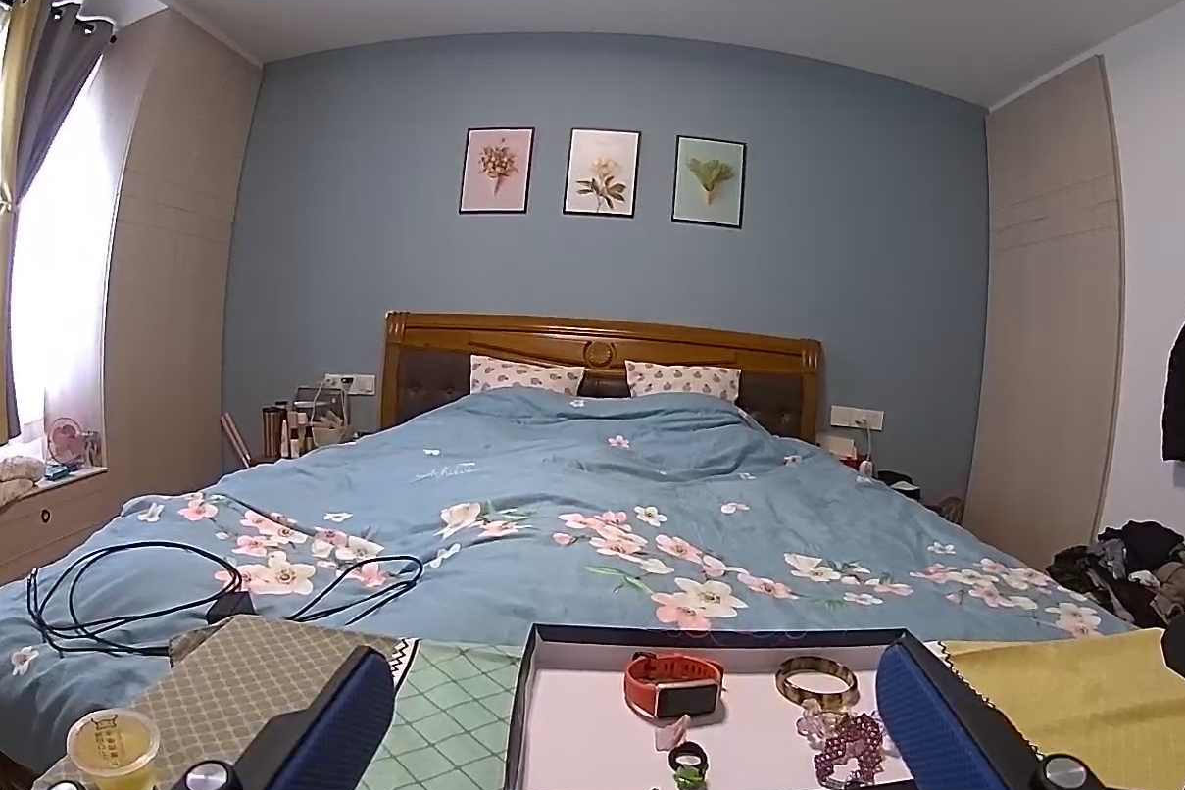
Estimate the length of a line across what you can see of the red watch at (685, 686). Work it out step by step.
True size: about 6.3 cm
Opposite edges: (623, 684), (720, 688)
Apparent size = sqrt((720 - 623)^2 + (688 - 684)^2) = 97 px
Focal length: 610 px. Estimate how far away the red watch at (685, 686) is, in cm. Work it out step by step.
Distance = focal length * true size / apparent size = 610 * 6.3 / 97 = 39.6 cm
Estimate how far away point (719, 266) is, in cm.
242.6
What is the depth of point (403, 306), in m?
2.419
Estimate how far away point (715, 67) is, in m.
2.245
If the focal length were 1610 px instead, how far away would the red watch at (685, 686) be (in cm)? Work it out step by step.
Distance = focal length * true size / apparent size = 1610 * 6.3 / 97 = 104.6 cm
